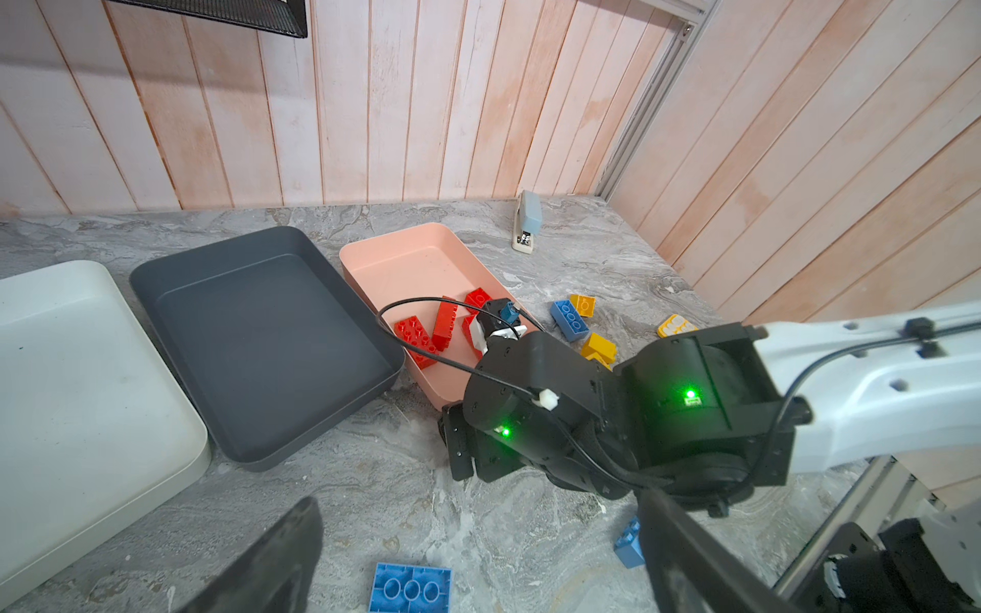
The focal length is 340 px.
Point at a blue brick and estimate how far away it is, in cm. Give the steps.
Pixel: (412, 589)
Endpoints: (372, 587), (450, 587)
Size in pixels = 450 − 372 = 78 px
True size ≈ 6.4 cm
Distance = focal length × true size / size in pixels = 340 × 6.4 / 78 = 27.9 cm
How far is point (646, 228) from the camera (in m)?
0.88
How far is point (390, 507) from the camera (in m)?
0.33
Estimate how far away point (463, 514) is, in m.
0.35
